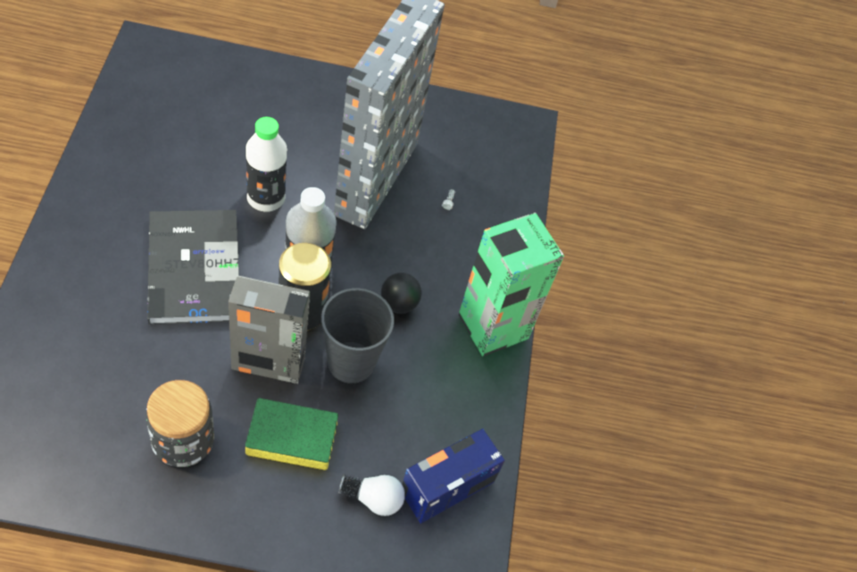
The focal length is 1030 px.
Input: How far into the scene is the jar at (180,423), counting from the camera in metres?
Output: The depth is 1.21 metres.
Input: How far into the scene is the bulb at (376,492), counting from the camera in metres?
Output: The depth is 1.25 metres.
Input: How far into the scene is the box at (268,329), counting from the camera in metres?
Output: The depth is 1.26 metres.
